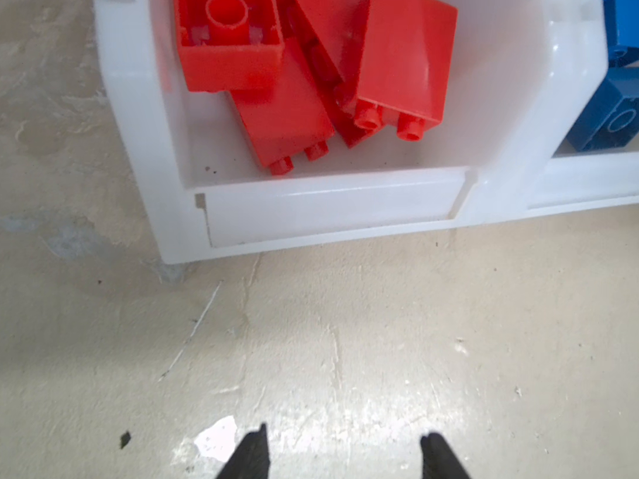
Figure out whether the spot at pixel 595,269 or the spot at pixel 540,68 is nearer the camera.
The spot at pixel 540,68.

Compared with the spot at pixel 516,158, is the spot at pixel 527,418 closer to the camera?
No.

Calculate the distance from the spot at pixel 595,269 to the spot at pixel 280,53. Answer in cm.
Roughly 19.8 cm.

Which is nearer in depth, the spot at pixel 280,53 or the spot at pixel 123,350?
The spot at pixel 280,53.

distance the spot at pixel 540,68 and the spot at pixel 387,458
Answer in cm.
Roughly 16.2 cm.

